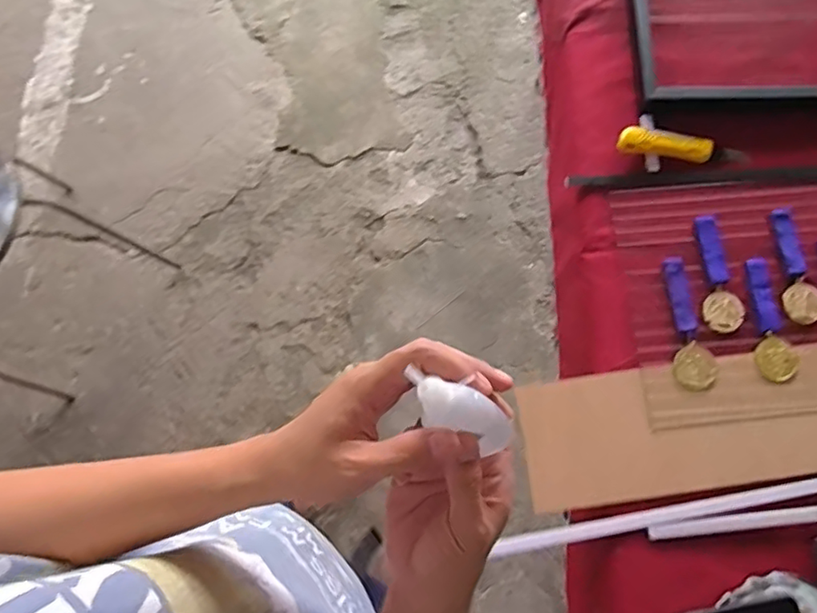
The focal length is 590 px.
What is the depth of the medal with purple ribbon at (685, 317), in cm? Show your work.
Edge pixels: (664, 261), (706, 391)
Physical size across the view ≈ 16.6 cm
Size in the image = sqrt((706 - 664)^2 + (391 - 261)^2) = 137 px
Distance from the camera = focal length * physical size / size in the image = 590 * 16.6 / 137 = 71.5 cm
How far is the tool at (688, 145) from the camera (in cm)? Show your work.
Edge pixels: (617, 138), (744, 157)
Physical size across the view ≈ 17.1 cm
Size in the image = sqrt((744 - 617)^2 + (157 - 138)^2) = 128 px
Distance from the camera = focal length * physical size / size in the image = 590 * 17.1 / 128 = 78.8 cm
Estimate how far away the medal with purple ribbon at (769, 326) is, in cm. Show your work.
Edge pixels: (745, 263), (785, 384)
Physical size across the view ≈ 15.5 cm
Size in the image = sqrt((785 - 745)^2 + (384 - 263)^2) = 127 px
Distance from the camera = focal length * physical size / size in the image = 590 * 15.5 / 127 = 72.0 cm
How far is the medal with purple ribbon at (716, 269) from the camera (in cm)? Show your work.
Edge pixels: (711, 216), (726, 335)
Physical size across the view ≈ 15.2 cm
Size in the image = sqrt((726 - 711)^2 + (335 - 216)^2) = 120 px
Distance from the camera = focal length * physical size / size in the image = 590 * 15.2 / 120 = 74.7 cm
